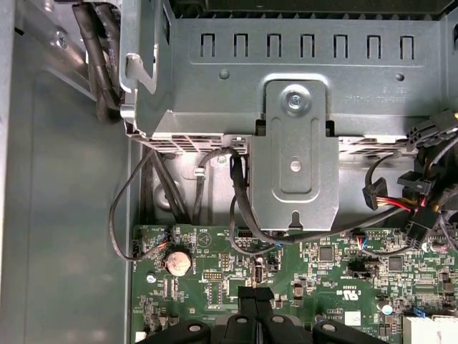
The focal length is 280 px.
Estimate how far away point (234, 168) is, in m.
0.176
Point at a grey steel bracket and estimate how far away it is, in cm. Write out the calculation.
Position in the image: (295, 159)
Edges: (294, 82), (294, 227)
Apparent span = 227 - 82 = 145 px
Physical span ≈ 8.1 cm
Distance = focal length × physical span / apparent span = 280 × 8.1 / 145 = 15.6 cm
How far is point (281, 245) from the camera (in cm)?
23.5
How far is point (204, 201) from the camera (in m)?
0.253
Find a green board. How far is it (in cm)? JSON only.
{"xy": [313, 282], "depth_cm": 23.4}
